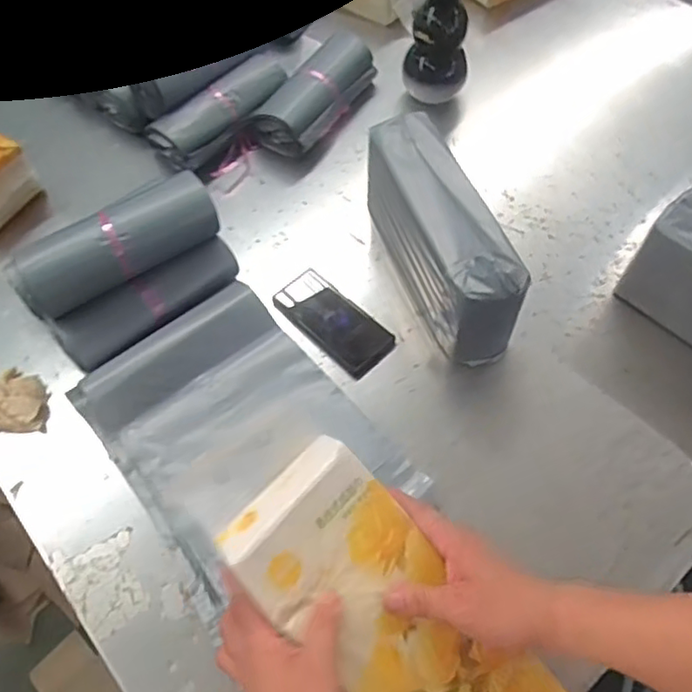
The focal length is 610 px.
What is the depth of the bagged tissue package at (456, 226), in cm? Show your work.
Edge pixels: (372, 126), (505, 349)
Actual size ≈ 33.1 cm
Apparent size = √((505 − 372)² + (349 − 126)²) = 260 px
Distance = focal length × actual size / apparent size = 610 × 33.1 / 260 = 77.7 cm
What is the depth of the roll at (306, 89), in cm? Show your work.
Edge pixels: (367, 46), (265, 148)
Actual size ≈ 23.6 cm
Apparent size = √((367 − 265)² + (148 − 46)²) = 144 px
Distance = focal length × actual size / apparent size = 610 × 23.6 / 144 = 100.0 cm
